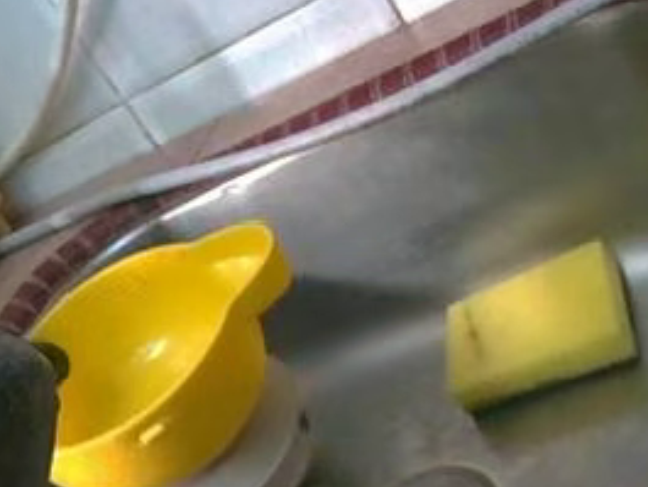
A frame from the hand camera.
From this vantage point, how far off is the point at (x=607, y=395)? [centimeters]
48.1 centimeters

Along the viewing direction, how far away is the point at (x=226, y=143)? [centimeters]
59.7 centimeters

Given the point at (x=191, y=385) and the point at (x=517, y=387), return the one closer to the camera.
the point at (x=191, y=385)

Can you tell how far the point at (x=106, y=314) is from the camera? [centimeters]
41.4 centimeters

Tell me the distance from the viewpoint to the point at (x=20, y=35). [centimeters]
65.0 centimeters

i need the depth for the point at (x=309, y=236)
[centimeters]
56.9 centimeters

